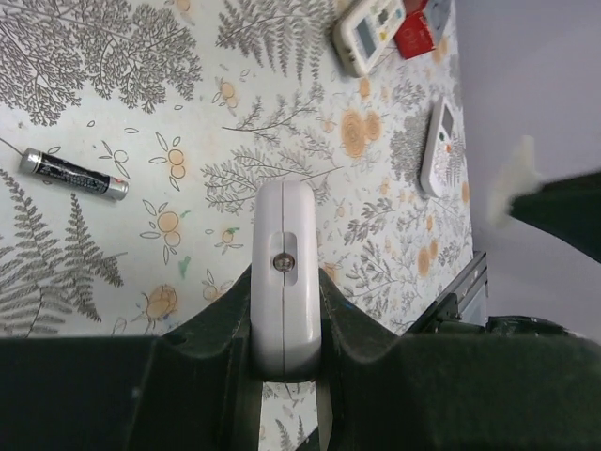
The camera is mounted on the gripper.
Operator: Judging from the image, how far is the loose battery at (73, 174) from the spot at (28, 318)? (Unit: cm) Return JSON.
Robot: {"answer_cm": 6.4}
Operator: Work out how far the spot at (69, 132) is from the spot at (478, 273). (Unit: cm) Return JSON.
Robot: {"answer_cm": 70.1}
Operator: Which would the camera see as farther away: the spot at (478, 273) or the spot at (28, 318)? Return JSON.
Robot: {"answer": "spot at (478, 273)"}
